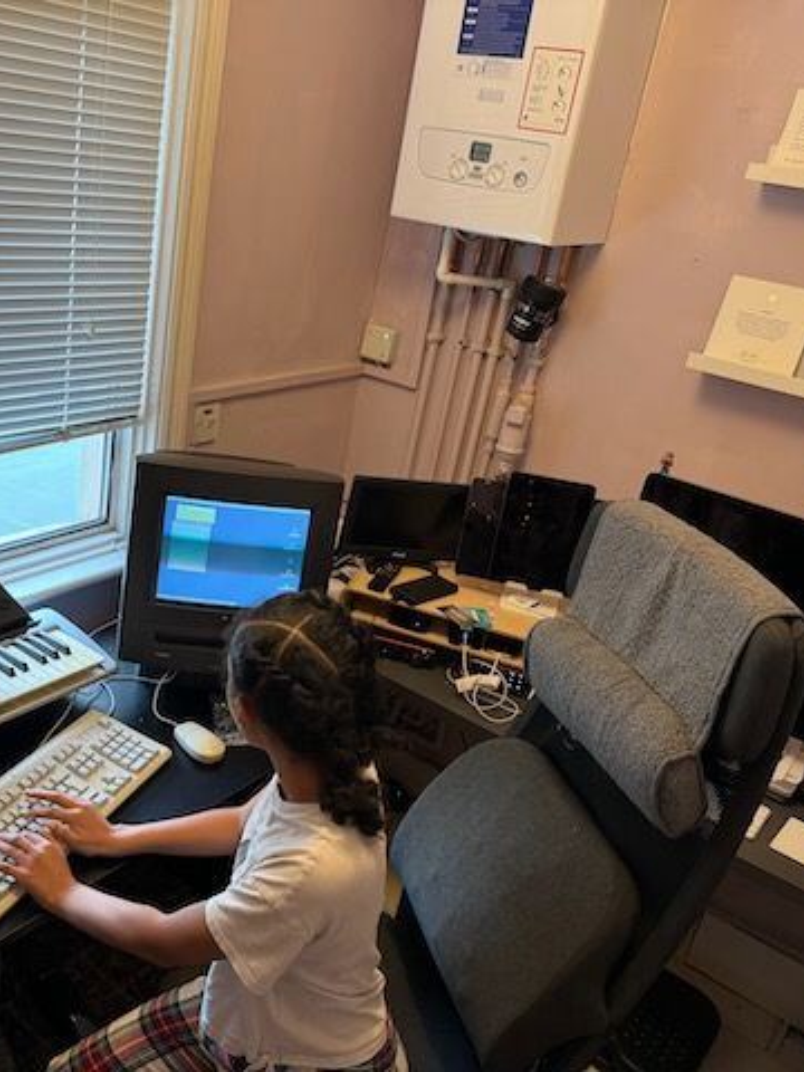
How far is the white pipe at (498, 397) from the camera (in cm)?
239.3
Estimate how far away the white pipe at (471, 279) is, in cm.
230.3
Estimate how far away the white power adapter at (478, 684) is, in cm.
198.7
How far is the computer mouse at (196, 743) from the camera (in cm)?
162.1
